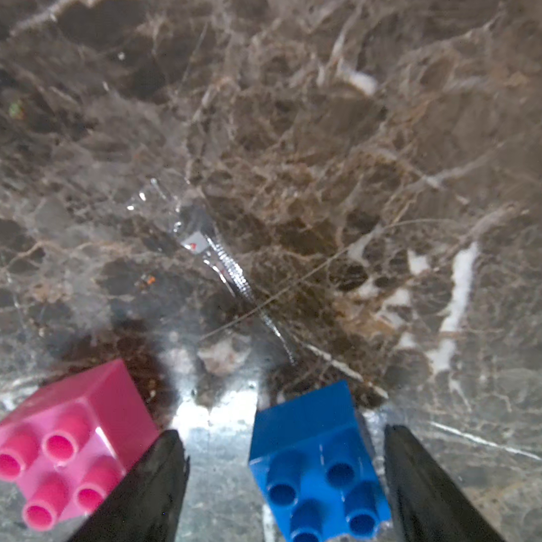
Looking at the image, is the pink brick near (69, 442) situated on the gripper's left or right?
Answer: Left.
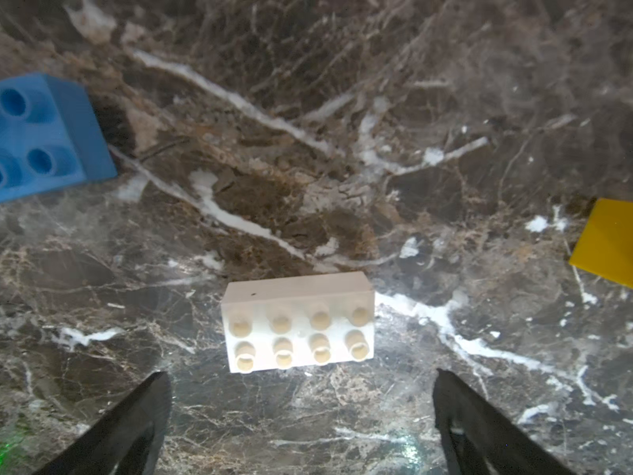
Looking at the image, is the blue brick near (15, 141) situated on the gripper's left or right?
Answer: Left.
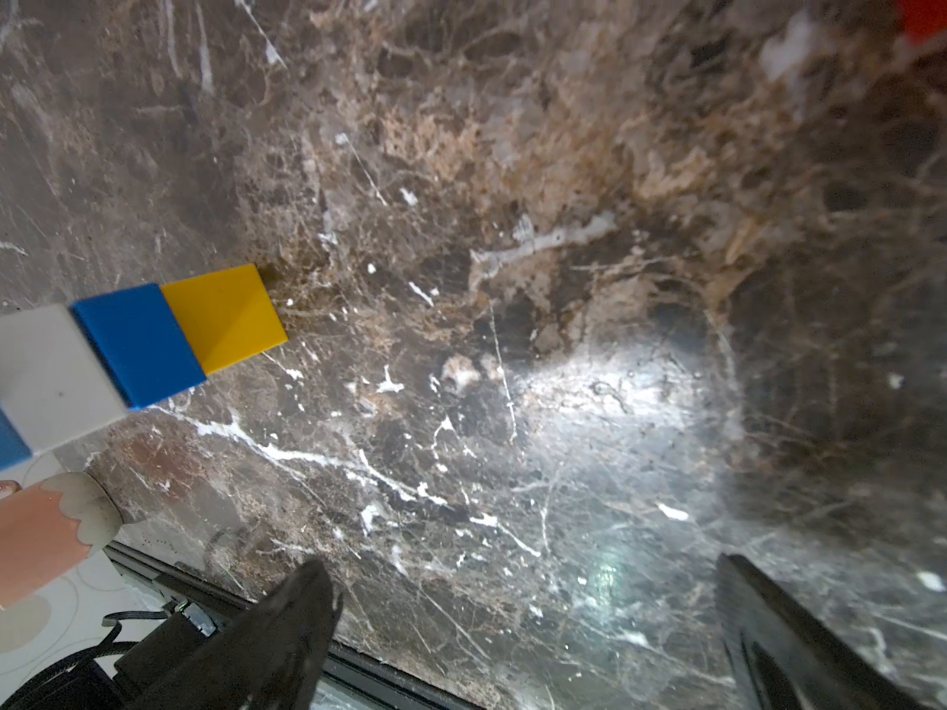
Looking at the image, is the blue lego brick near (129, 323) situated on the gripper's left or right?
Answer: Left.
